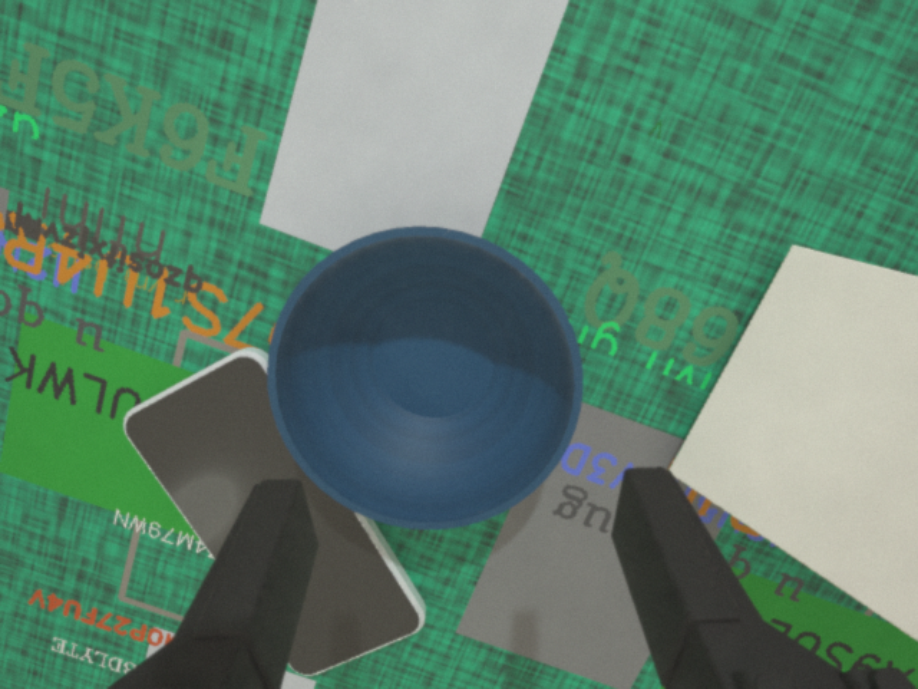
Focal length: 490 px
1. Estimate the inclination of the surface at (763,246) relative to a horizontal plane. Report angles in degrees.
0°
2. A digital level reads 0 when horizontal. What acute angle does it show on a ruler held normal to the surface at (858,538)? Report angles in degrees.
41°
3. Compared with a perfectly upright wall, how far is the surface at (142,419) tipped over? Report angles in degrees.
90°
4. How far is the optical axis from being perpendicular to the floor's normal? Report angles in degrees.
77°
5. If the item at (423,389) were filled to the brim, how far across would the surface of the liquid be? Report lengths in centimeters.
9.7 centimeters
